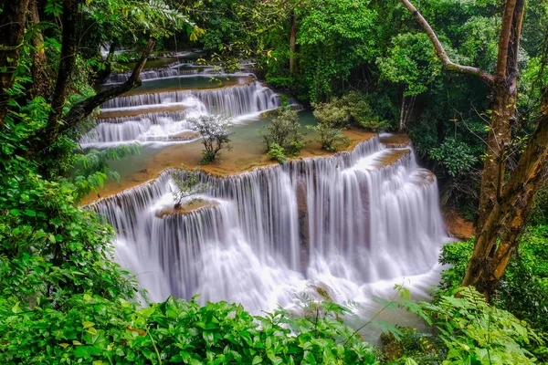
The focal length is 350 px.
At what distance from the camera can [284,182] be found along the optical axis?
948 centimetres

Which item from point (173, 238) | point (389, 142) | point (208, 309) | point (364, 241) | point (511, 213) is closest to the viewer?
point (208, 309)

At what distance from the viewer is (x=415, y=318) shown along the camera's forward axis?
8.09m

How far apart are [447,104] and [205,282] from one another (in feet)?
34.8

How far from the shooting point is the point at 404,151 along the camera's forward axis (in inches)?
469

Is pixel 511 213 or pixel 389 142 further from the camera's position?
pixel 389 142

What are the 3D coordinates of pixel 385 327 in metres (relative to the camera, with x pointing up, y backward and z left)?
(-1.02, -2.45, -0.79)

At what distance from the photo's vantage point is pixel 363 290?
9.45 metres

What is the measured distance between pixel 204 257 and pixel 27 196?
215 inches

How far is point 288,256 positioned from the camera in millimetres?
9641

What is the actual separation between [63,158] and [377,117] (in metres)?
10.4

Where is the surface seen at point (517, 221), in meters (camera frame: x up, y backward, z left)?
(-0.46, -4.12, -2.89)

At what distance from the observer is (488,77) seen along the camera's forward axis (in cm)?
472

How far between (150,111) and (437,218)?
10.5 metres

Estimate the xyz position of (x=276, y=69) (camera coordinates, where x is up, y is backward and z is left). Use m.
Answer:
(5.14, -15.86, -0.10)

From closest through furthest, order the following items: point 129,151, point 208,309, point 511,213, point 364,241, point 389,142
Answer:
1. point 208,309
2. point 511,213
3. point 129,151
4. point 364,241
5. point 389,142

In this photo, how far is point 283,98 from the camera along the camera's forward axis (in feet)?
49.3

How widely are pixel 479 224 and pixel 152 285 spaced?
6.51 metres

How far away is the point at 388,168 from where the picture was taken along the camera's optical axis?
10836mm

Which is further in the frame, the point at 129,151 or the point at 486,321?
the point at 129,151

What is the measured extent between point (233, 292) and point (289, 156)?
3979 millimetres

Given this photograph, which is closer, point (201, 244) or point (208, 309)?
point (208, 309)

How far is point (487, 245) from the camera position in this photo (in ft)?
14.2
